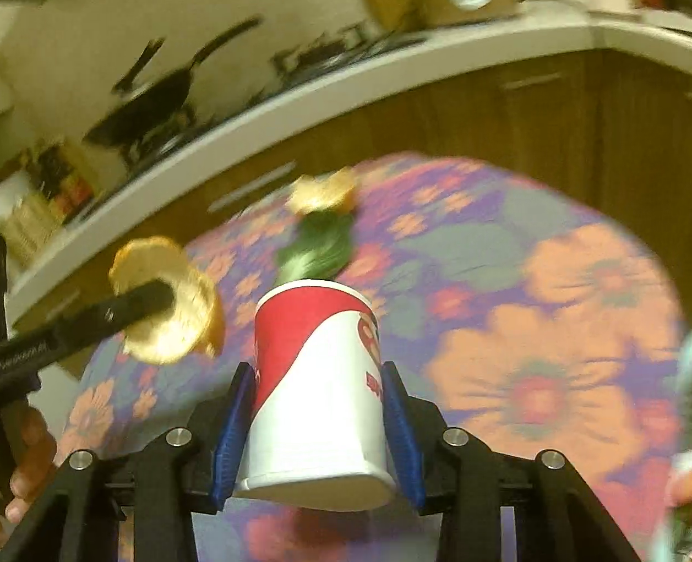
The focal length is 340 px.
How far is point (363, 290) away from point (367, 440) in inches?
7.00

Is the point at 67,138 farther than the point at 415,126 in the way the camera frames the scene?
Yes

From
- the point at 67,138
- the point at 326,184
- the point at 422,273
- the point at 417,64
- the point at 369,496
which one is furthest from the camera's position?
the point at 67,138

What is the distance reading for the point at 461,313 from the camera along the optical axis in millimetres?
202

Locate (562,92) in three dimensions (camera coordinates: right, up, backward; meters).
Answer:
(0.401, 0.342, -0.452)

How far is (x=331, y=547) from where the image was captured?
0.129 meters

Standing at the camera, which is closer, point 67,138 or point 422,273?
point 422,273

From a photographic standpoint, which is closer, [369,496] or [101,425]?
[369,496]

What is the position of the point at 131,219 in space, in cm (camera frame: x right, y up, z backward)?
(-33.6, 10.1, -45.2)

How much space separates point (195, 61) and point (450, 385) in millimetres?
758

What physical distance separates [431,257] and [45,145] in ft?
3.709

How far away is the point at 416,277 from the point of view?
0.785 ft

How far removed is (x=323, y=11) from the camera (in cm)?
75.5

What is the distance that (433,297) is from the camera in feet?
0.723

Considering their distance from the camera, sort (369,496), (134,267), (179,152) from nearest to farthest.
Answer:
1. (369,496)
2. (134,267)
3. (179,152)

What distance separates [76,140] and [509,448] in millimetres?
1261

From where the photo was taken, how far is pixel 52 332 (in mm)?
106

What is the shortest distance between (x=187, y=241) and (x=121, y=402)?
301 mm

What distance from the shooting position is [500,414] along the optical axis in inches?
5.85

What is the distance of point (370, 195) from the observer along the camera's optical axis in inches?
13.67

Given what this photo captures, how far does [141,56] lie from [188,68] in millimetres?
118

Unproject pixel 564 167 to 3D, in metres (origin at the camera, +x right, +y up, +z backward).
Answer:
(0.440, 0.229, -0.550)

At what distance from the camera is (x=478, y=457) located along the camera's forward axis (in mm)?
66
